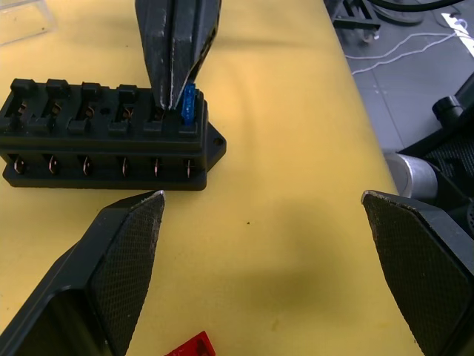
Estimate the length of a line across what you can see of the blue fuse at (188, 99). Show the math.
Physical size ≈ 1.7 cm
Edges: (187, 125), (189, 84)
Size in pixels = √((189 − 187)² + (125 − 84)²) = 41 px
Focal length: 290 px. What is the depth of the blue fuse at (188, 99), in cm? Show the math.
Distance = focal length × physical size / size in pixels = 290 × 1.7 / 41 = 12.0 cm
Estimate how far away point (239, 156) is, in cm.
15.7
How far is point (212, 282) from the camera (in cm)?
12.1
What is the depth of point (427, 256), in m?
0.07
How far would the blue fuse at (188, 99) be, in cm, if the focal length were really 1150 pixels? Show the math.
Distance = focal length × physical size / size in pixels = 1150 × 1.7 / 41 = 47.7 cm
